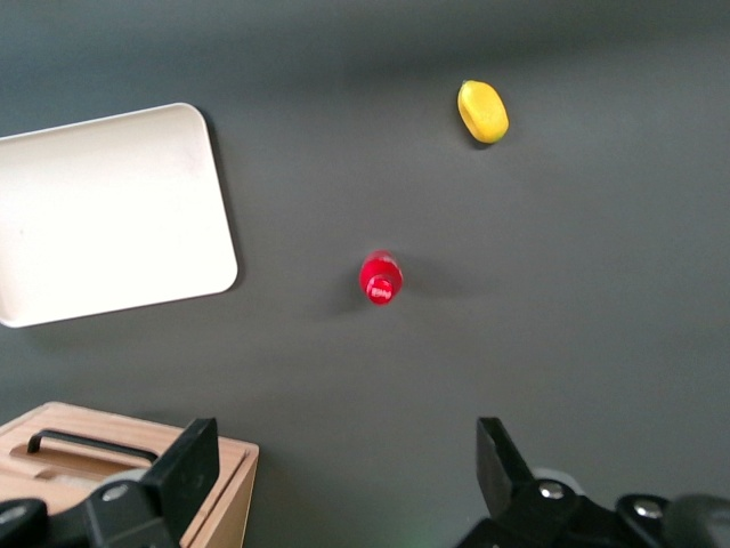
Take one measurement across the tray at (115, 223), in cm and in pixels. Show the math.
Real size: about 26.5 cm
Opposite edges: (88, 122), (121, 309)
Size in the image = sqrt((121 - 88)^2 + (309 - 122)^2) = 190 px
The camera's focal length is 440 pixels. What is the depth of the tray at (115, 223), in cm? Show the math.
Distance = focal length * real size / size in the image = 440 * 26.5 / 190 = 61.4 cm
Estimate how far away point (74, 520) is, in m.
0.09
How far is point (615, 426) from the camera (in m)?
0.66
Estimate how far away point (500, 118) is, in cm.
56.5
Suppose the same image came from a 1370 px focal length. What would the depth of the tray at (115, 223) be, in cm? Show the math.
Distance = focal length * real size / size in the image = 1370 * 26.5 / 190 = 191.1 cm
